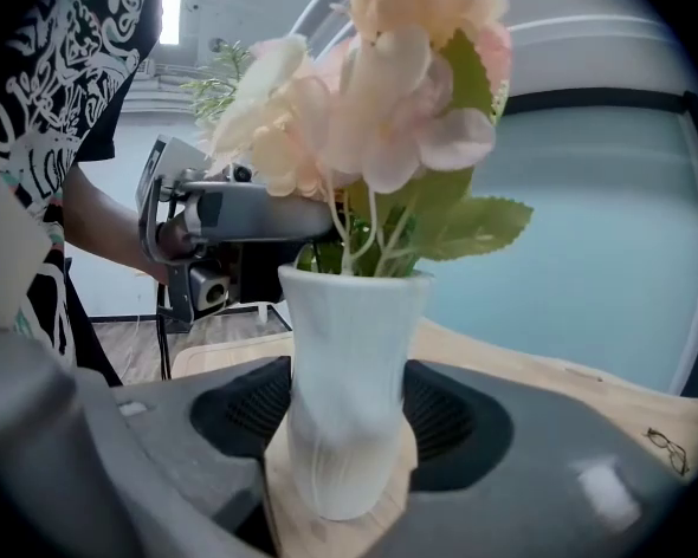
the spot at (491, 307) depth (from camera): 74 cm
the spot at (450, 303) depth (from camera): 91 cm
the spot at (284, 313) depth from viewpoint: 213 cm
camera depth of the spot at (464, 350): 45 cm
